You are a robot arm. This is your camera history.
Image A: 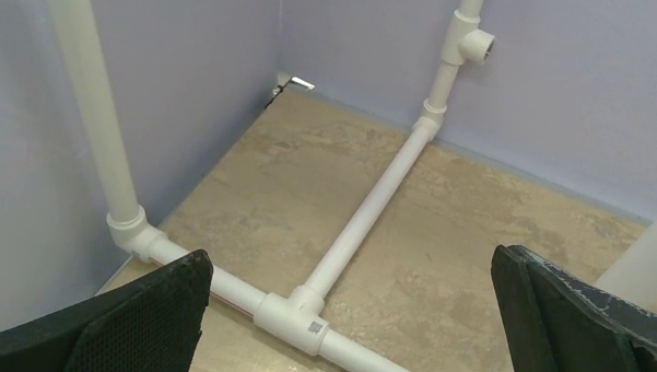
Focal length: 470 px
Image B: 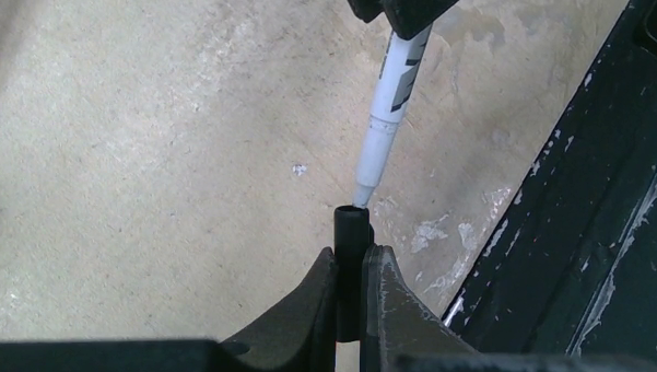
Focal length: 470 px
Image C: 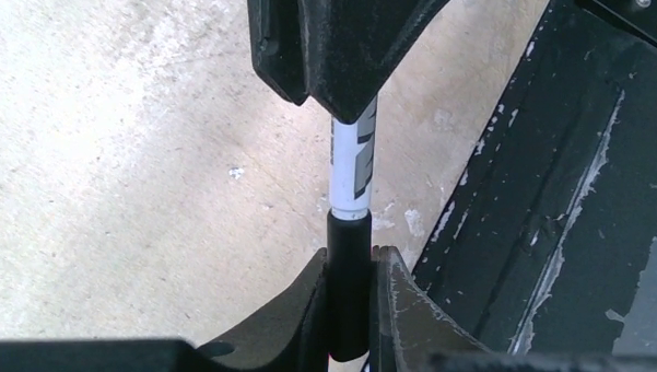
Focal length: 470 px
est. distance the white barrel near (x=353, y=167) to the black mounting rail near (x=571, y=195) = 18.6 centimetres.
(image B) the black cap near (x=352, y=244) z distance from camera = 13.8 centimetres.
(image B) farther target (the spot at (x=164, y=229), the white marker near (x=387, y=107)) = The spot at (x=164, y=229).
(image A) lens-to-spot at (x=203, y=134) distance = 60.3 centimetres.
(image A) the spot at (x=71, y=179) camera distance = 43.2 centimetres.
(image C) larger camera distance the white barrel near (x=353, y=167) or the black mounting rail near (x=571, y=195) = The black mounting rail.
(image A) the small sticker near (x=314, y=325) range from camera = 43.6 centimetres.
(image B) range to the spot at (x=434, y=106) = 24.6 centimetres.
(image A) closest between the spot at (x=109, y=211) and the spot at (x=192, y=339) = The spot at (x=192, y=339).
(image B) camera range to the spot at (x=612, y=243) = 23.2 centimetres.
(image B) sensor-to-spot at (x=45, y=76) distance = 23.2 centimetres.
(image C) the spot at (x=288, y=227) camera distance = 22.7 centimetres.
